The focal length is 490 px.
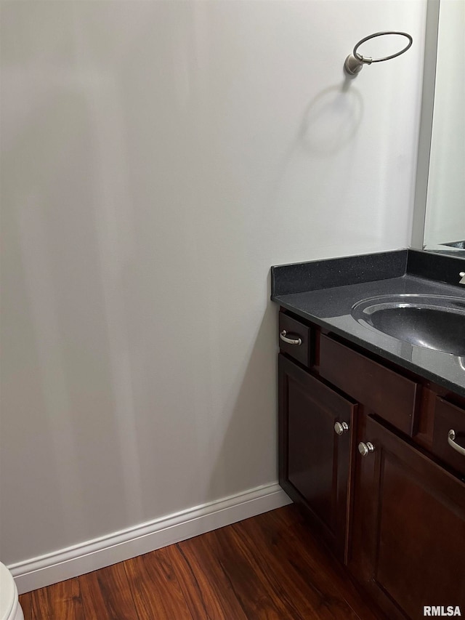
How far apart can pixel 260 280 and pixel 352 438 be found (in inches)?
23.3

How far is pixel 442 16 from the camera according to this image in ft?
5.29

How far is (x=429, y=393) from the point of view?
3.54 ft

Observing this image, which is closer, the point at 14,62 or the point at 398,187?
the point at 14,62

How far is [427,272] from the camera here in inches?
70.3

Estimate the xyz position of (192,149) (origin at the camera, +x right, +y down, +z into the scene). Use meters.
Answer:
(-0.12, -0.48, 1.45)

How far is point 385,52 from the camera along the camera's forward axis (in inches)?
63.6

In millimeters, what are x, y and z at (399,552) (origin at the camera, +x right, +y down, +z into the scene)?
(421, 611, 1232)

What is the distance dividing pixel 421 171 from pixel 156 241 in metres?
1.01

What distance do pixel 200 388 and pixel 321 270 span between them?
59cm

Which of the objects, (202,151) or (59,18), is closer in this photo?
(59,18)

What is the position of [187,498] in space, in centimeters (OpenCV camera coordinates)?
(-16, 67, 175)

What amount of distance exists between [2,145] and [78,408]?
782 mm

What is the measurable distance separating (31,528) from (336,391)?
1045mm

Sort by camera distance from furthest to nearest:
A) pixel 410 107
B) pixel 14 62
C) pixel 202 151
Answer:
pixel 410 107 > pixel 202 151 > pixel 14 62

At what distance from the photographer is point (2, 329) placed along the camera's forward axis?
4.45 ft

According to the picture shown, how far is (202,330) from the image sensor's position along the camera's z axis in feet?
5.28

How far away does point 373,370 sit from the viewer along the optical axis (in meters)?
1.24

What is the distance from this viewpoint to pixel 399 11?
1.60m

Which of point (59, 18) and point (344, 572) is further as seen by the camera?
point (344, 572)

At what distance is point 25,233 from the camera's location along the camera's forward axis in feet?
4.33

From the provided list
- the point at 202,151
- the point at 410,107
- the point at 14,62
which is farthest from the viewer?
the point at 410,107

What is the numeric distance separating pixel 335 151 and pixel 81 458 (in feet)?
4.27
